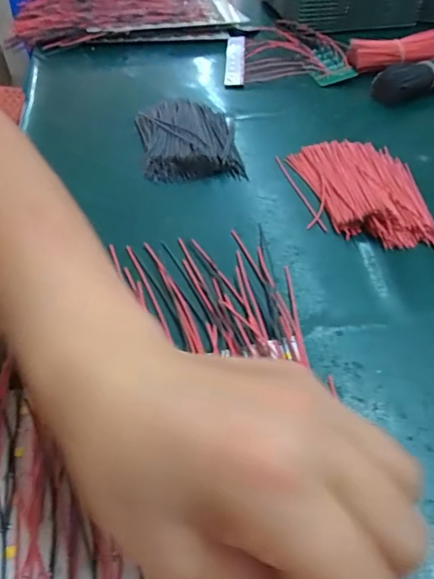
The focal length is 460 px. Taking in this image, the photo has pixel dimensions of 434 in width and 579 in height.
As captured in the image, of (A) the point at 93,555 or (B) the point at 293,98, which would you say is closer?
(A) the point at 93,555

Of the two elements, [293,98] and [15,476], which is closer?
[15,476]

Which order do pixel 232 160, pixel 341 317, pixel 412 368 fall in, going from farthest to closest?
1. pixel 232 160
2. pixel 341 317
3. pixel 412 368

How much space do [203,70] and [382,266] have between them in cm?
40.4

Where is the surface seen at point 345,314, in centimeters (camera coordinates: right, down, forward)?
(8.8, 1.7, 30.8)

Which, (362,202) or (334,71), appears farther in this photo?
(334,71)

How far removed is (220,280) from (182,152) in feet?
0.532

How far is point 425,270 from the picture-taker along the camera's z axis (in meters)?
0.331

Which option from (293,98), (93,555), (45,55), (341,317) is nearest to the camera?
(93,555)

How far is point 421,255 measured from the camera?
0.343 meters

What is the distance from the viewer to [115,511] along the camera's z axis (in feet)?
0.469

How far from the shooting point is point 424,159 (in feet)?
1.428

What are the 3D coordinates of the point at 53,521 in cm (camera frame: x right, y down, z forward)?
(-7.7, 11.0, 22.7)

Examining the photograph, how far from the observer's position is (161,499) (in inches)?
5.26

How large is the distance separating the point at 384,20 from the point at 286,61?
8.20 inches

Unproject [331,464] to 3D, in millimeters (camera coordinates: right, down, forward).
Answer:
(32, 49, 130)

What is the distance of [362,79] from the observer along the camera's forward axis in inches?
21.51

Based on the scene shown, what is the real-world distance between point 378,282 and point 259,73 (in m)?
0.375

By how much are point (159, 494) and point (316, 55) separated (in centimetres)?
62.4

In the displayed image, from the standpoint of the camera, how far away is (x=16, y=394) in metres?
0.278

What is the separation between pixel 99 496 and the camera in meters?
0.145

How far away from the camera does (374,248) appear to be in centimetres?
35.0

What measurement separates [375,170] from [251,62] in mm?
297
